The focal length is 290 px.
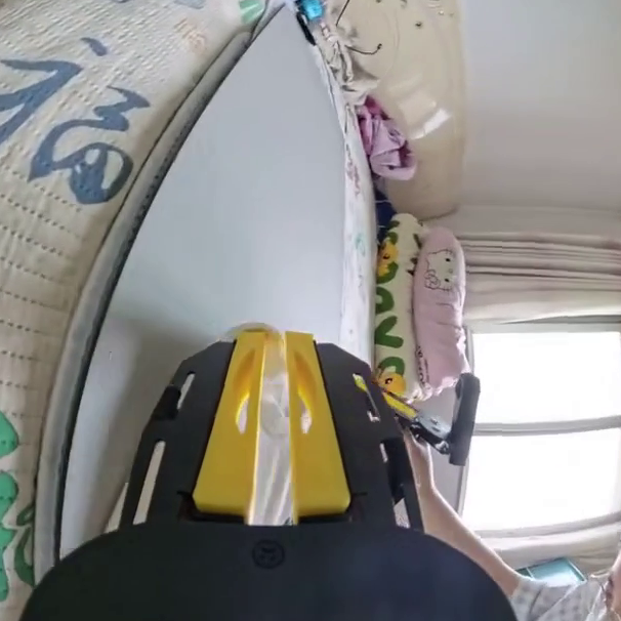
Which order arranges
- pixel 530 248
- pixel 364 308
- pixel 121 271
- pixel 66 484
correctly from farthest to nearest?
pixel 530 248
pixel 364 308
pixel 121 271
pixel 66 484

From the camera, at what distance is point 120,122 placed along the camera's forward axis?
12.5cm

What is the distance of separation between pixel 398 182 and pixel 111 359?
1.783 meters

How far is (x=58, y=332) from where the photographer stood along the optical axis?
3.83 inches

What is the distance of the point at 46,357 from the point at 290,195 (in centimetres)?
30.7

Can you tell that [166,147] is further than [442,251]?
No

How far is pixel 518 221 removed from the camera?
5.482 ft

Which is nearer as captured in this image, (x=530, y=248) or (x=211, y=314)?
(x=211, y=314)

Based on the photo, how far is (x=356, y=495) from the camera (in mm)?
60

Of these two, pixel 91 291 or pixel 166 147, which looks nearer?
pixel 91 291

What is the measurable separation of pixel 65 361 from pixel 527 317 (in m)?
2.031

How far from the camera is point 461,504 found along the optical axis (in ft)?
4.228

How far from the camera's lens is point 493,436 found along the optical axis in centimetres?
151.8

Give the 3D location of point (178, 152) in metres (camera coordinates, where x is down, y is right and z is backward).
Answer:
(-0.106, -0.084, -0.160)

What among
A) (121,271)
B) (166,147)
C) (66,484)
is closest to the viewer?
(66,484)

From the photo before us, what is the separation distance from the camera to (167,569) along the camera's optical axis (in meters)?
0.036

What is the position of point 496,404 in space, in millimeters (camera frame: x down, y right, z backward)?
(580, 1222, -1596)

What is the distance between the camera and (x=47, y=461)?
7.6cm

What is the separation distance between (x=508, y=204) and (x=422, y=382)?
1.606m

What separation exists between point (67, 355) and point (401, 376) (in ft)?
3.639

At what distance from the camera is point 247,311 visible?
0.761 feet

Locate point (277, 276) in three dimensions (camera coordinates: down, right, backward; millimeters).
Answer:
(-35, -34, -292)

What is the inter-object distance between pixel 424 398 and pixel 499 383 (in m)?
0.888
